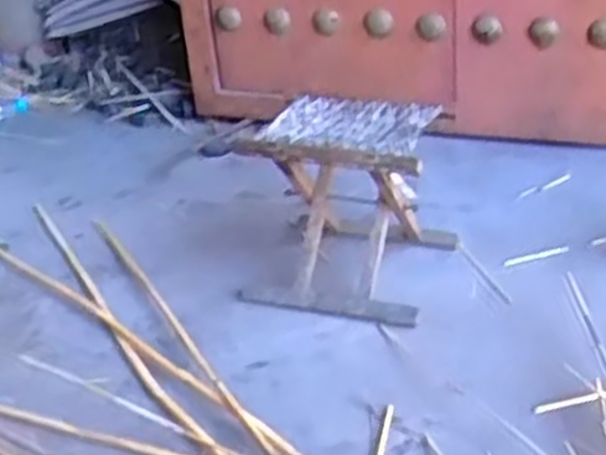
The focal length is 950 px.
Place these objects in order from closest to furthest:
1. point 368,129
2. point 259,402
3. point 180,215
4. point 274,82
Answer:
1. point 259,402
2. point 368,129
3. point 180,215
4. point 274,82

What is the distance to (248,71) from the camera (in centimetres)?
216.8

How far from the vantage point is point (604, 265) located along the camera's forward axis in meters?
1.591

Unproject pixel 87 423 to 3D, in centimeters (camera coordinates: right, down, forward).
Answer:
(-30.1, 27.3, 134.8)

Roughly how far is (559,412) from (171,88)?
142.3 centimetres

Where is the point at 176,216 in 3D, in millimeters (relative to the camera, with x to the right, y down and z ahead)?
(-246, -22, 1864)

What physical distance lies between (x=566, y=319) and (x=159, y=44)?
1.434 meters

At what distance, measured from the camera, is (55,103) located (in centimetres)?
250.4

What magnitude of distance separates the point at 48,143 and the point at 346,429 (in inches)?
50.45

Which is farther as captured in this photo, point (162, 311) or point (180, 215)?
point (180, 215)

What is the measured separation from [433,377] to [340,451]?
0.192 meters

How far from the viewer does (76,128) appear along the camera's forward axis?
2346 millimetres

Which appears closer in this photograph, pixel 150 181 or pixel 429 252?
pixel 429 252

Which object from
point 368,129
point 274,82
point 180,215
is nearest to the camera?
point 368,129

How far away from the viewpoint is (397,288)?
1540 millimetres

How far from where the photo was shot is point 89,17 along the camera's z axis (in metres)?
2.610

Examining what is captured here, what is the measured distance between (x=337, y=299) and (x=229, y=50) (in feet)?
2.781

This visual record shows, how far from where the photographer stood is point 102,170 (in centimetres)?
209.4

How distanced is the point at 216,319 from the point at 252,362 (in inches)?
5.87

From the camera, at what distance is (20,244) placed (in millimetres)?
1840

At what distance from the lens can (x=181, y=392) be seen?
137.1 centimetres

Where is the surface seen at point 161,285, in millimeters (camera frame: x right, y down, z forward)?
(-252, 104, 1712)

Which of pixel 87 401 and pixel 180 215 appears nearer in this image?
pixel 87 401
